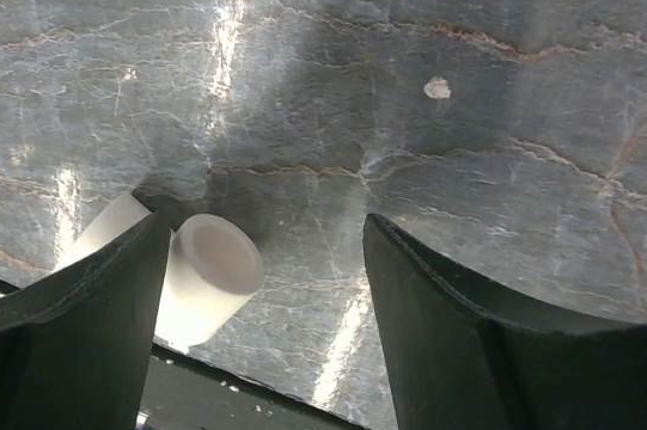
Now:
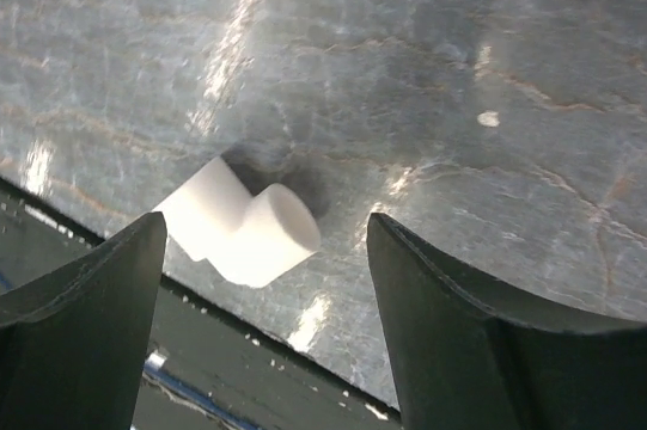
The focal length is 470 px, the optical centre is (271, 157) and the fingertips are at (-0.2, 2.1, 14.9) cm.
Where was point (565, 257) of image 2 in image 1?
[574, 247]
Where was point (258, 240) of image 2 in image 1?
[186, 286]
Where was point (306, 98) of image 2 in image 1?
[209, 105]
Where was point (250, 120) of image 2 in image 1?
[154, 142]
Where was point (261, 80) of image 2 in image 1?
[152, 93]
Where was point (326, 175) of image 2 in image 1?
[257, 193]
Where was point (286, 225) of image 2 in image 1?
[210, 264]
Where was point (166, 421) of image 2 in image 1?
out of view
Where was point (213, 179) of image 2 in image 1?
[119, 220]
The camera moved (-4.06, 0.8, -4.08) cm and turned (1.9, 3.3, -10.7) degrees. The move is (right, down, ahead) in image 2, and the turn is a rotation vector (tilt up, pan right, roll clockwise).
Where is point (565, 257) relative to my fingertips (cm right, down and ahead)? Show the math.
Same point in image 1: (574, 247)
Lens distortion: small
With the camera's turn undone = (574, 247) rotated by (-1.9, -3.3, 10.7) degrees = (517, 311)
Parallax in y = 311 - 257 = 54 px
Pixels from centre = 311 - 157 = 154 px
Depth = (focal length × move down - pixels from centre × move ahead) / parallax = (470 × 0.8 - 154 × (-4.08)) / 54 = (376 - (-628.32)) / 54 = 1004.32 / 54 = 18.6 cm
Right of the camera = (x - centre x) × depth / focal length = (565 - 271) × 18.6 / 470 = 11.6 cm
Down from the camera = (y - centre y) × depth / focal length = (257 - 157) × 18.6 / 470 = 4.0 cm
From the fingertips = (right, down, depth) - fingertips = (11.6, 4.0, 18.6) - (-0.2, 2.1, 14.9) = (11.8, 1.9, 3.7) cm
Would the fingertips close on that exact spot? no
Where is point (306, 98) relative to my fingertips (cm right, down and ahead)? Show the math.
Same point in image 1: (209, 105)
Lens distortion: small
With the camera's turn undone = (209, 105) rotated by (-1.9, -3.3, 10.7) degrees = (191, 107)
Parallax in x = 191 - 306 = -115 px
Pixels from centre = 191 - 271 = -80 px
Depth = (focal length × move right - pixels from centre × move ahead) / parallax = (470 × (-4.06) - (-80) × (-4.08)) / (-115) = (-1908.2 - 326.4) / (-115) = -2234.6 / (-115) = 19.4 cm
Right of the camera = (x - centre x) × depth / focal length = (306 - 271) × 19.4 / 470 = 1.4 cm
Down from the camera = (y - centre y) × depth / focal length = (98 - 157) × 19.4 / 470 = -2.4 cm
From the fingertips = (right, down, depth) - fingertips = (1.4, -2.4, 19.4) - (-0.2, 2.1, 14.9) = (1.6, -4.5, 4.5) cm
Would the fingertips close on that exact spot? no
